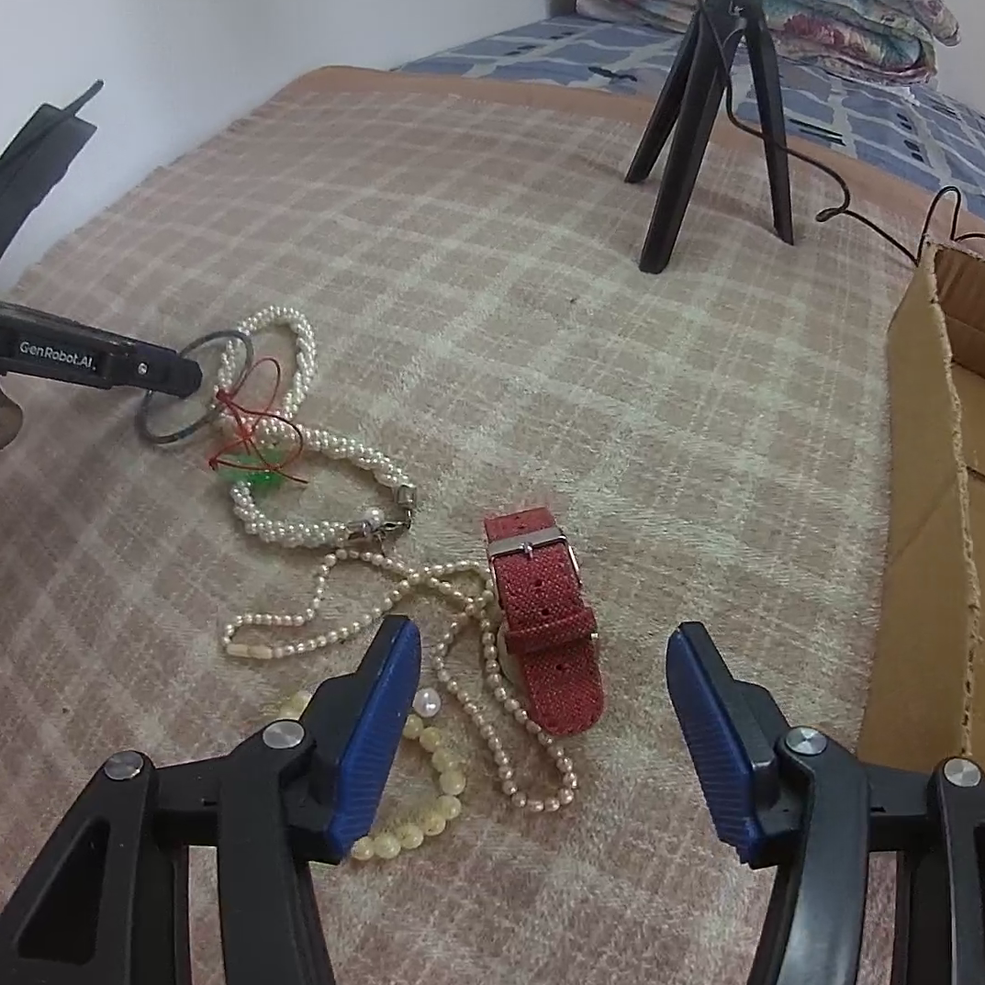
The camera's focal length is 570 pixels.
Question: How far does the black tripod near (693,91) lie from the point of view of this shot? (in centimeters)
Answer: 23.5 cm

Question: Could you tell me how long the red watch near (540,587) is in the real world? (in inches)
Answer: 2.3 in

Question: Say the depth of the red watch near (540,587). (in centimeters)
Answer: 12.8 cm

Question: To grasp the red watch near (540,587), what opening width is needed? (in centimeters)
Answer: 2.0 cm

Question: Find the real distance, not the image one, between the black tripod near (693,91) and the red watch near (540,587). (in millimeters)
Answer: 263 mm

